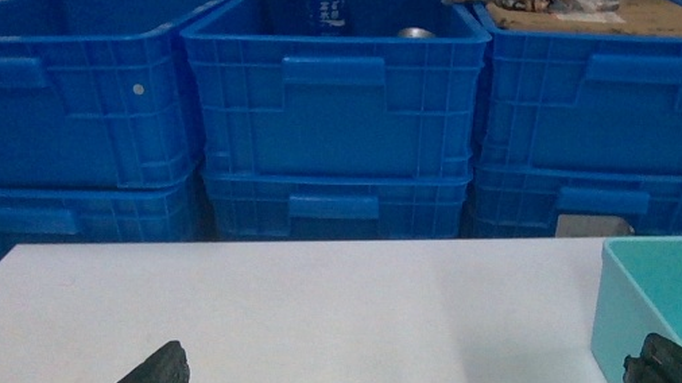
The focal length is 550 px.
gripper has to go right for the blue box at column 658, row 281? -> yes
I need the approach-axis distance from the fingertips to the blue box at column 658, row 281. Use centimeters. Digits only. -> 27.6
